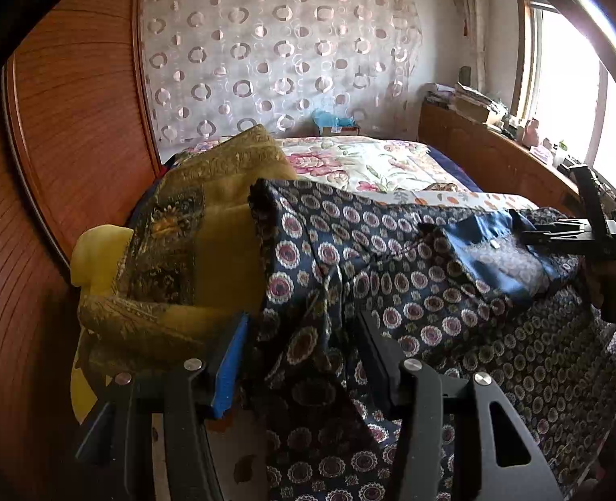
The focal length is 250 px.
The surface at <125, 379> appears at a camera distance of 59 mm.
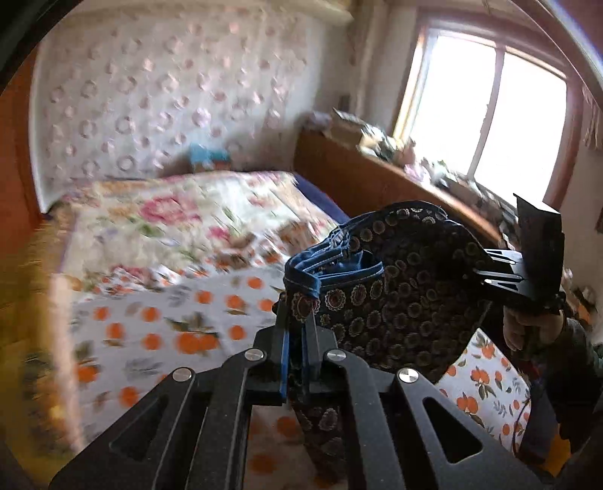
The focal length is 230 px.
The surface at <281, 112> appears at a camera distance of 1784 mm.
